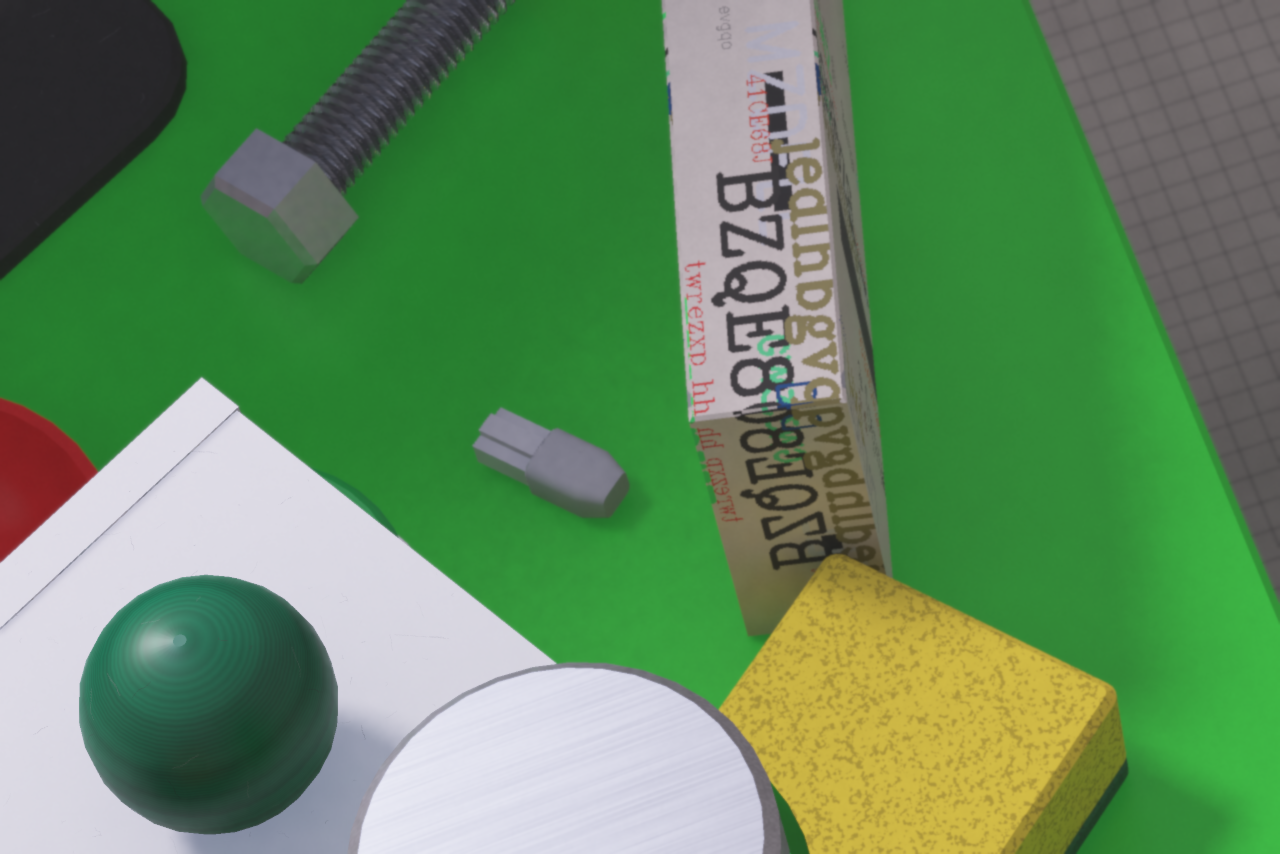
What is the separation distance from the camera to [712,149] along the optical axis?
1163 millimetres

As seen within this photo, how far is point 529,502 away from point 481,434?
1.9 centimetres

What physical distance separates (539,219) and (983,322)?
11.0 centimetres

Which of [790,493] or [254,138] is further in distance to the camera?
[254,138]

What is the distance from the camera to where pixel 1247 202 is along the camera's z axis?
2155mm

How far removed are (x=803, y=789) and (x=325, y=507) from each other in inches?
11.14

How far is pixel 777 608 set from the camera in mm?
1194

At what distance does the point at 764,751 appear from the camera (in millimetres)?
1147

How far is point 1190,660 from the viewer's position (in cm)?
118.4

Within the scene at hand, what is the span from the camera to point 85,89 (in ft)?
4.26

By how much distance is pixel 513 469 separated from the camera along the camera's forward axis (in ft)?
4.03

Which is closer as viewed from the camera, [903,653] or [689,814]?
[689,814]

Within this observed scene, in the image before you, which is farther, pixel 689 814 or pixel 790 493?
pixel 790 493

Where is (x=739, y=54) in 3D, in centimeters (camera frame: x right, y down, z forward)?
(2.1, -8.0, 117.5)

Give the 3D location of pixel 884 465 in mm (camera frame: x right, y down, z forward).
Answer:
(55, 9, 1222)

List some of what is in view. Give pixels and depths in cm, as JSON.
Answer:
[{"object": "bolt", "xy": [340, 138], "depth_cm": 126.6}, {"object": "ball", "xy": [208, 704], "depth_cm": 81.9}]

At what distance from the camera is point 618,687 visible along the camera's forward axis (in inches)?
28.54

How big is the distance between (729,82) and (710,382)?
0.249 ft
